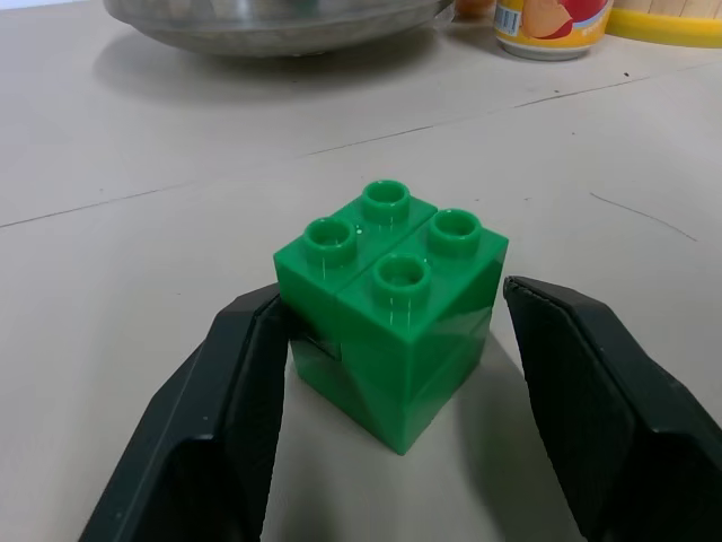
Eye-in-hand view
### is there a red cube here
no

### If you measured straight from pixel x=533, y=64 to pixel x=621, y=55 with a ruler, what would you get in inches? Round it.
It comes to 2 inches.

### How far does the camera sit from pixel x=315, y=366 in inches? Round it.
4 inches, roughly.

